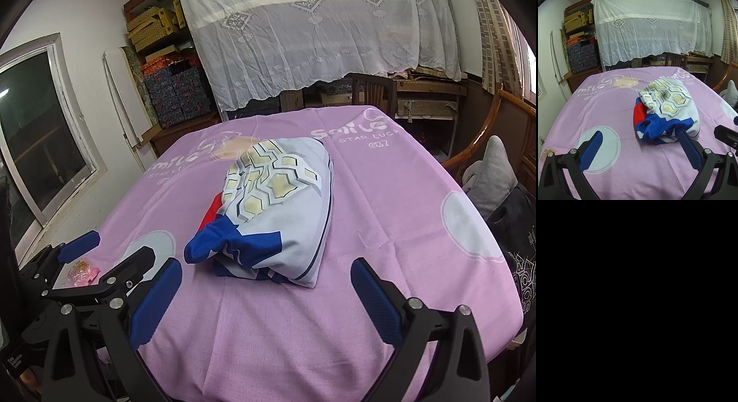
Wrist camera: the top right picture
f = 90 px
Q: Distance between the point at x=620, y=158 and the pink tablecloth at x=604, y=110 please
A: 21.0 cm
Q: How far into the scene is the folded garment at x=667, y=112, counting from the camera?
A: 22.0 cm
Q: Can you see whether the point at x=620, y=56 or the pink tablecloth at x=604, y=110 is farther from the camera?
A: The point at x=620, y=56
